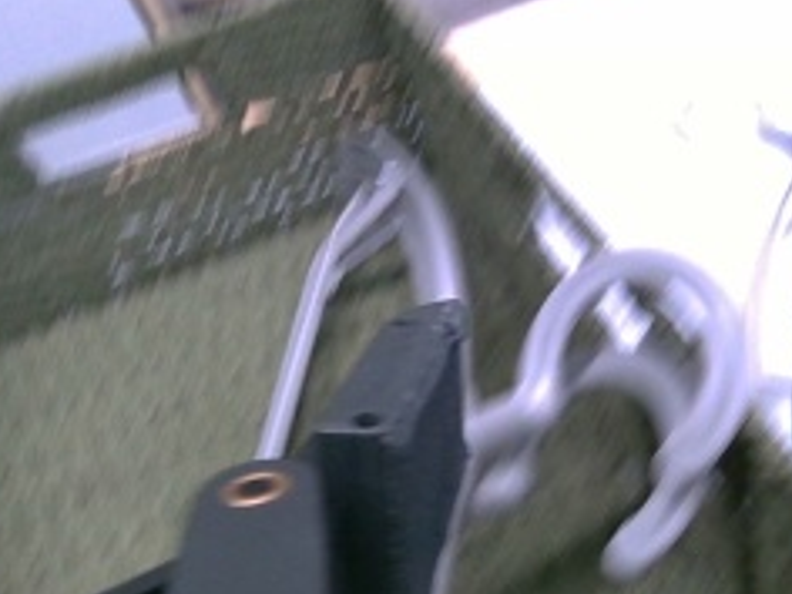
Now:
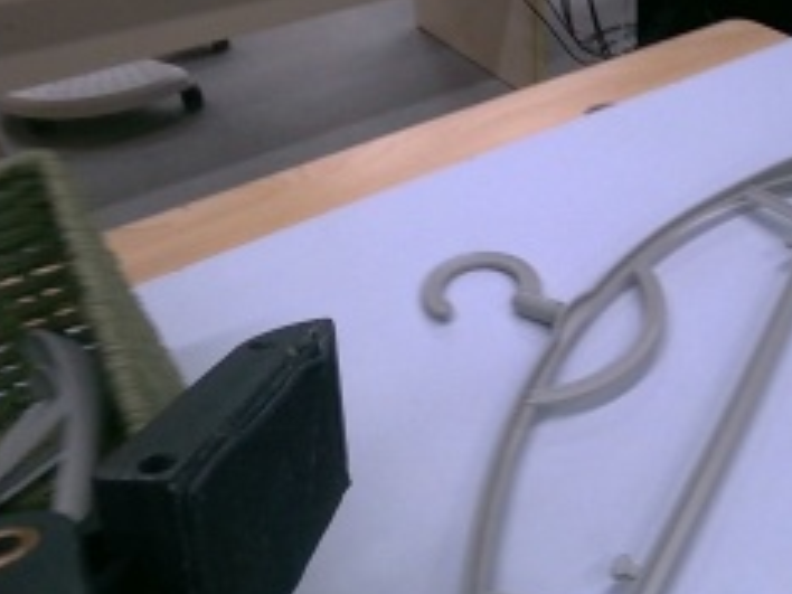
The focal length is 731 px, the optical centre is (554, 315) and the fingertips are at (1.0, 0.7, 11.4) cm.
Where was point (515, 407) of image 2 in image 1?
[776, 214]
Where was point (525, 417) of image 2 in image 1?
[783, 224]
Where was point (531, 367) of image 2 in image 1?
[784, 184]
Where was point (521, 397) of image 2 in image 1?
[780, 207]
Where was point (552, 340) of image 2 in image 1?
out of view
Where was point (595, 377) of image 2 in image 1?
out of view
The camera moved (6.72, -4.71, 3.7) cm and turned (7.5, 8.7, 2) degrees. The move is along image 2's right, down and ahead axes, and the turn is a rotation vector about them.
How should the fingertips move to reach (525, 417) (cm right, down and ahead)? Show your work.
Match in image 1: (783, 224)
Lens distortion: small
With the camera's turn undone = (783, 224) rotated by (-7.5, -8.7, -2) degrees = (663, 316)
Parallax in x = 663 - 525 = 138 px
Pixels from centre = 663 - 554 = 109 px
Depth = (focal length * move right - pixels from centre * move ahead) / parallax = (731 * 6.72 - 109 * 3.7) / 138 = (4912.32 - 403.3) / 138 = 4509.02 / 138 = 32.7 cm
Right of the camera = (x - centre x) * depth / focal length = (525 - 554) * 32.7 / 731 = -1.3 cm
Down from the camera = (y - centre y) * depth / focal length = (417 - 315) * 32.7 / 731 = 4.6 cm
From the fingertips = (right, down, depth) - fingertips = (-1.3, 4.6, 32.7) - (1.0, 0.7, 11.4) = (-2.3, 3.9, 21.3) cm
Would closing now pinch that exact spot? no
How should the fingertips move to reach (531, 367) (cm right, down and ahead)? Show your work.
Match in image 1: (784, 184)
Lens distortion: small
With the camera's turn undone = (784, 184) rotated by (-7.5, -8.7, -2) degrees = (661, 278)
Parallax in x = 661 - 531 = 130 px
Pixels from centre = 661 - 554 = 107 px
Depth = (focal length * move right - pixels from centre * move ahead) / parallax = (731 * 6.72 - 107 * 3.7) / 130 = (4912.32 - 395.9) / 130 = 4516.42 / 130 = 34.7 cm
Right of the camera = (x - centre x) * depth / focal length = (531 - 554) * 34.7 / 731 = -1.1 cm
Down from the camera = (y - centre y) * depth / focal length = (367 - 315) * 34.7 / 731 = 2.5 cm
From the fingertips = (right, down, depth) - fingertips = (-1.1, 2.5, 34.7) - (1.0, 0.7, 11.4) = (-2.1, 1.8, 23.3) cm
Would closing now pinch that exact spot? no
